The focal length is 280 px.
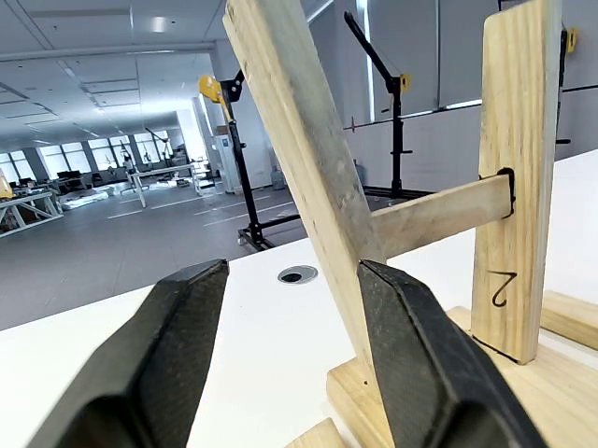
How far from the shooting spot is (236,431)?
19.8 cm

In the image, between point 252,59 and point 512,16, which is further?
point 512,16

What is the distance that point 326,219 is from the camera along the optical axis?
0.418 ft

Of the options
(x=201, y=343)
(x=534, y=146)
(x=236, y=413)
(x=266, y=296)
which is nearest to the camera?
(x=201, y=343)

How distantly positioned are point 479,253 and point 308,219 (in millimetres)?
132

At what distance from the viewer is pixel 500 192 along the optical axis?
0.562 feet

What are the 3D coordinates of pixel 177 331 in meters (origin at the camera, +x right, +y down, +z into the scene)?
(-0.027, 0.020, 0.064)

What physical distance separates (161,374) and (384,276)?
0.191 ft

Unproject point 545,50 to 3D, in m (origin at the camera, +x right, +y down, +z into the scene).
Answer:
(0.138, -0.109, 0.157)

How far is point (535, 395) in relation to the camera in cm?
16.3

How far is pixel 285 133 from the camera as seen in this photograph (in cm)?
12.0

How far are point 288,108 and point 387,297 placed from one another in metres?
0.080

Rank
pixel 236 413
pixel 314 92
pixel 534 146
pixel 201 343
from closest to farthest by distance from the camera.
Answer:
pixel 201 343
pixel 314 92
pixel 534 146
pixel 236 413

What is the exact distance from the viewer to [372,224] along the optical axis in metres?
0.129

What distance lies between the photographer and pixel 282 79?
10.6 cm

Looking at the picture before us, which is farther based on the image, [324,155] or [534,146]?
[534,146]

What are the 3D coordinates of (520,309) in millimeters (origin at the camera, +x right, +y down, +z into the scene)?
(141, 41, 180)

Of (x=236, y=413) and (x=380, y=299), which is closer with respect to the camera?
(x=380, y=299)

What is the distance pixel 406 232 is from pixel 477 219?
0.052m

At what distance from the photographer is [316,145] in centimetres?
11.4

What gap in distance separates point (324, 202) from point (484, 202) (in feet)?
0.359

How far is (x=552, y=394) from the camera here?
0.528ft

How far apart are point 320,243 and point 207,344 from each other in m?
0.079
